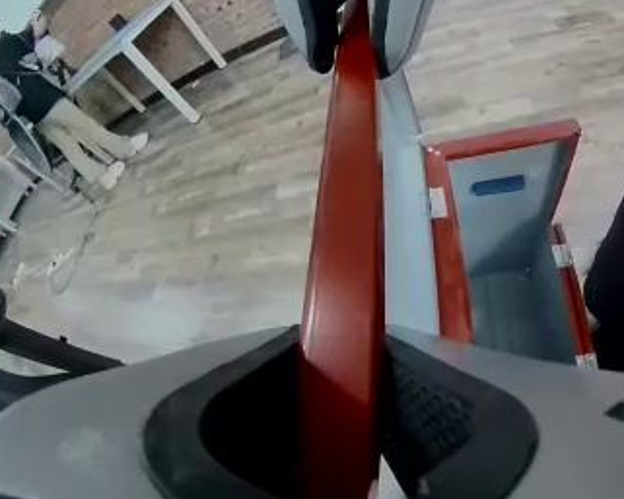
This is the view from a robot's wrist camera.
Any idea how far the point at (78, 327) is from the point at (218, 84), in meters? They're about 1.89m apart.
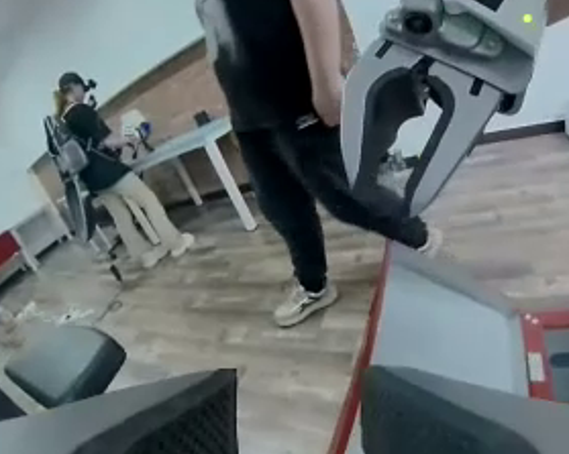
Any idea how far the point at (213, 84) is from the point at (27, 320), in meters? They're about 2.76m apart.
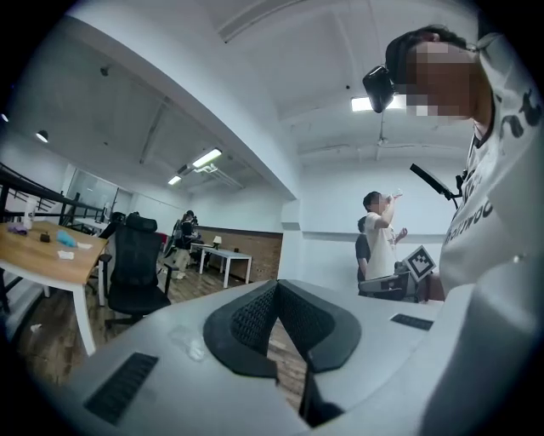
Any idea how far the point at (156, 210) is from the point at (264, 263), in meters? They're about 5.14m apart.
